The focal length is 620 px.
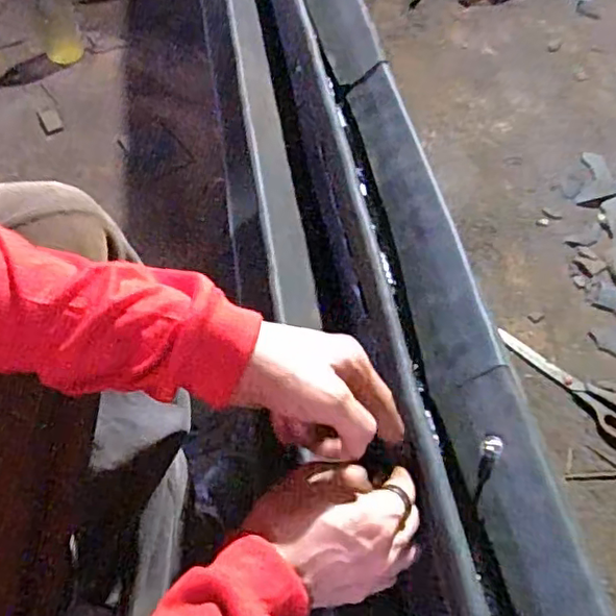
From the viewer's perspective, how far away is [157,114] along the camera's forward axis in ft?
3.56

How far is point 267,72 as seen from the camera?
2.440 ft

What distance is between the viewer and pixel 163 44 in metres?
1.22

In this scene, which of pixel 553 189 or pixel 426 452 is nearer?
pixel 426 452

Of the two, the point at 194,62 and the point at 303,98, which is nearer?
the point at 303,98

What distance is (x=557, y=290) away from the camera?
0.90 m

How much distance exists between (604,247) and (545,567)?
63.1 centimetres

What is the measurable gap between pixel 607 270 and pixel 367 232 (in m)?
0.54

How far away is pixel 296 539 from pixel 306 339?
0.365 feet

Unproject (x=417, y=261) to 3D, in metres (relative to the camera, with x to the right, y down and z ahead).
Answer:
(0.101, -0.045, 0.571)

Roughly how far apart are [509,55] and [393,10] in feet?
0.94

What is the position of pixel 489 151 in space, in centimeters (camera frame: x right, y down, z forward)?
(30.9, -26.9, 104.2)

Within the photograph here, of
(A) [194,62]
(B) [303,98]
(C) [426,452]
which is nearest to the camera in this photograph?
(C) [426,452]

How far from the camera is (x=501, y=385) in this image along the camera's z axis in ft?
1.55

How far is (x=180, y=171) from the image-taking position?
3.366ft

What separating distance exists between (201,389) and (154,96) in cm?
89.1

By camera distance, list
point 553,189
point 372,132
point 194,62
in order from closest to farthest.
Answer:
point 372,132
point 553,189
point 194,62

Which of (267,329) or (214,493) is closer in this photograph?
(267,329)

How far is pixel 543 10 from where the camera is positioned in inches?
47.84

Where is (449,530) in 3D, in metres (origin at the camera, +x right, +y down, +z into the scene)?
(0.086, 0.134, 0.395)

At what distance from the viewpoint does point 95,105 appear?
1.09 m

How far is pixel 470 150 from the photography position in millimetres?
1044

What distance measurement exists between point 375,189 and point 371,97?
0.12 meters
